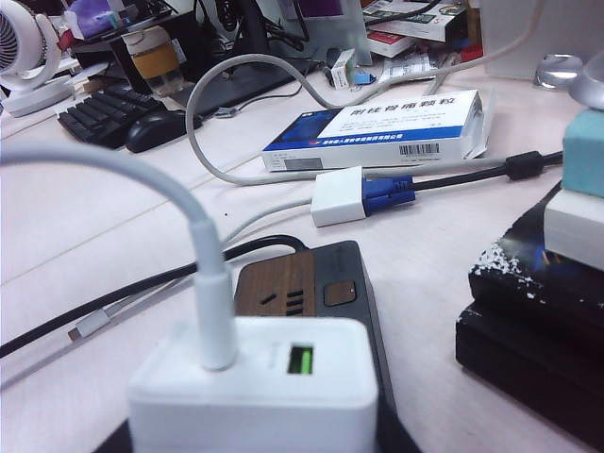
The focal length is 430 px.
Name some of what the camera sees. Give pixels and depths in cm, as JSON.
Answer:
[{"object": "power strip", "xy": [307, 288], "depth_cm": 21.8}, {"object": "white charger", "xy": [253, 385], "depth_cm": 7.4}]

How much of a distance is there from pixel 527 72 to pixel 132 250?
0.420 metres

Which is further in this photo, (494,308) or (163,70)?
(163,70)

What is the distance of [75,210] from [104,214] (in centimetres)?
5.7

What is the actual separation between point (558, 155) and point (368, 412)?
0.287 m

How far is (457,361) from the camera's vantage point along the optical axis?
19.7 centimetres

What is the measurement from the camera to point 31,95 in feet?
4.273

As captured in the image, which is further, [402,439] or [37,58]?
[37,58]

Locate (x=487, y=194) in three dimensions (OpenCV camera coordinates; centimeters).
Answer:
(12.4, -2.1, 29.7)

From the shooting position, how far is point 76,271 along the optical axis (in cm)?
37.6

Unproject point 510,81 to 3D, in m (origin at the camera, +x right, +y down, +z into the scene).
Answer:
(0.212, -0.150, 0.451)

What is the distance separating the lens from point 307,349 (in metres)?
0.084

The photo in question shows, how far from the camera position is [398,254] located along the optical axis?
272 millimetres

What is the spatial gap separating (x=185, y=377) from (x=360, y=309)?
12.9 cm

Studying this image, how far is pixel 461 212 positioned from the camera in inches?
11.38

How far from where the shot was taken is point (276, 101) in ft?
2.131

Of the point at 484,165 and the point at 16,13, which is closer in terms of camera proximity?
the point at 484,165

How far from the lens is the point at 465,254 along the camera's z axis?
254 mm
